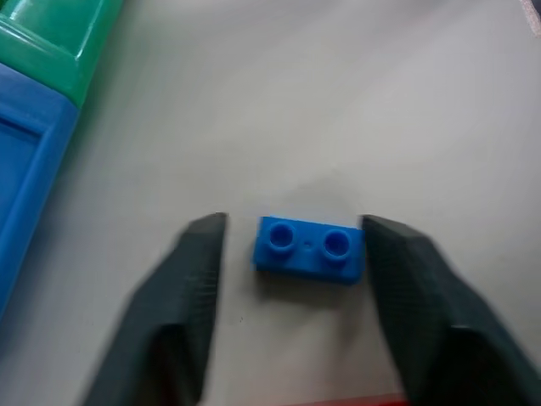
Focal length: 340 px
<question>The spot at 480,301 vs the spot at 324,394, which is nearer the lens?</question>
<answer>the spot at 480,301</answer>
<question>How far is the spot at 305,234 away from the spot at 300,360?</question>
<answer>~3.7 cm</answer>
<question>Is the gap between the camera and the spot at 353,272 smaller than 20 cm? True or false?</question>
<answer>true</answer>
